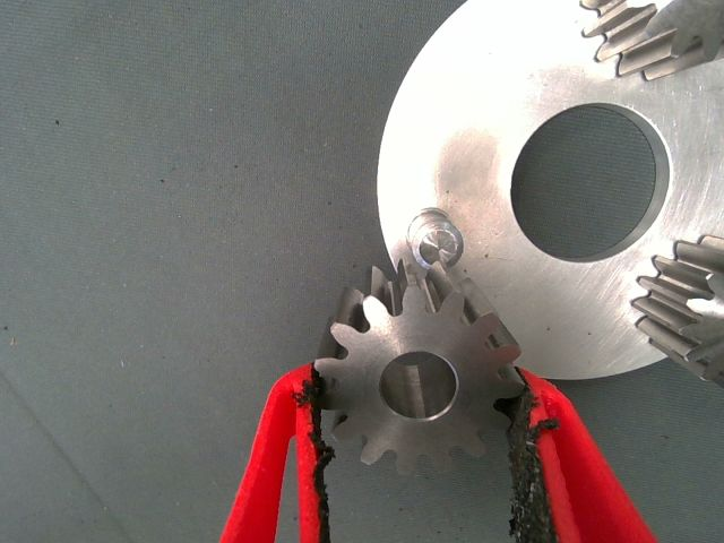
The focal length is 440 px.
<question>Distance of the bare carrier pin seen at (436, 240) from the lens? Tell me briefly.</question>
<answer>Roughly 5.6 inches from the viewpoint.</answer>
<question>Range to the shiny disc seen at (481, 171)? Tell me briefly.</question>
<answer>5.9 inches or so.</answer>
<question>Kindly provide the distance between the shiny disc seen at (481, 171) and the bare carrier pin seen at (436, 240). Tell me briefly.</question>
<answer>I'd say 1.2 inches.</answer>
<question>At what distance from the camera does the spot at (617, 20) appear? Tell me briefly.</question>
<answer>Its depth is about 5.2 inches.</answer>
<question>Work out how far the spot at (562, 67) is from the camera's viewpoint. Tell me briefly.</question>
<answer>It's about 5.5 inches away.</answer>
